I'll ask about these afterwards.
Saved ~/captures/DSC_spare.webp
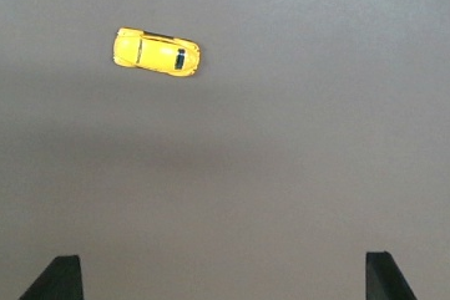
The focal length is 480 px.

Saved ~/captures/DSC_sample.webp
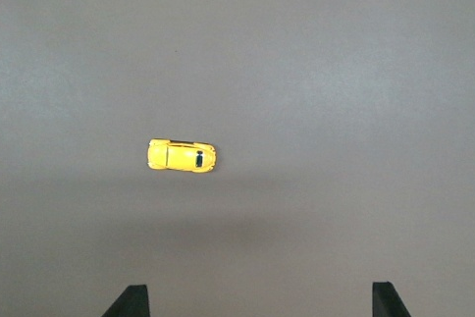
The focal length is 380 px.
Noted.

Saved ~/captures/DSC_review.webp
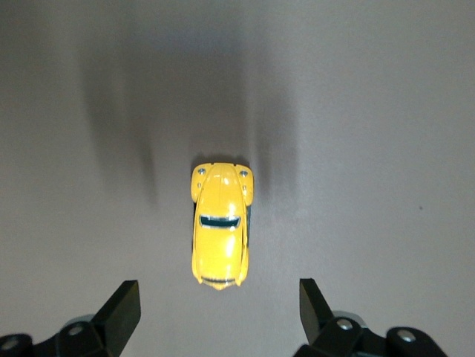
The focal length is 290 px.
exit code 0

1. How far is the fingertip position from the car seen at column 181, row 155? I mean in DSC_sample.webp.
That's about 0.440m.
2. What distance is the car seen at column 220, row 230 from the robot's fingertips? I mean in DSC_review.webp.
That's about 0.040m.
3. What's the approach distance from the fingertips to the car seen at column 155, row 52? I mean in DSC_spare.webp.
I'd say 0.421m.
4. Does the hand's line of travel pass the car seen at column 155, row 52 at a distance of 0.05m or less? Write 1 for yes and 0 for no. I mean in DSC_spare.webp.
0
